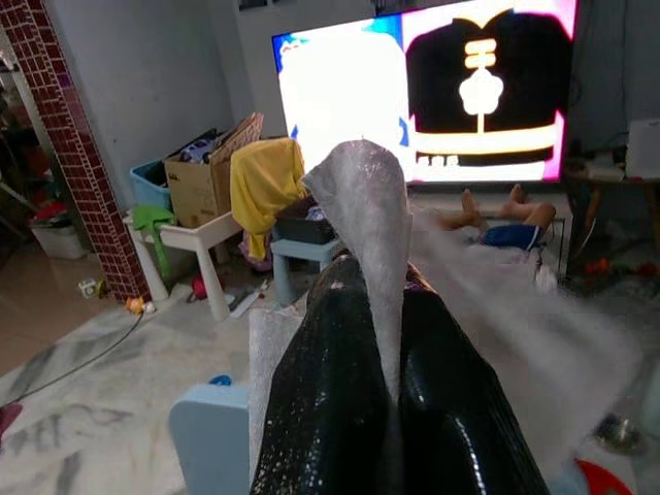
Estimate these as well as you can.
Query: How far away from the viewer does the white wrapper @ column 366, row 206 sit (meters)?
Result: It's 0.075 meters away.
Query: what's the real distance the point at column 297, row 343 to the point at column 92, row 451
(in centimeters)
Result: Best guess: 135.8 centimeters.
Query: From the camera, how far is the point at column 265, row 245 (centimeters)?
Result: The depth is 154.8 centimeters.
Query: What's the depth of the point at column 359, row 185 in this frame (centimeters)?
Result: Close to 7.9 centimeters.
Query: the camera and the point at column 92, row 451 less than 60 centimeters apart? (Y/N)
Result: N
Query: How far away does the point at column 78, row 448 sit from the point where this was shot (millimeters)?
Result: The point at column 78, row 448 sits about 1154 millimeters away.
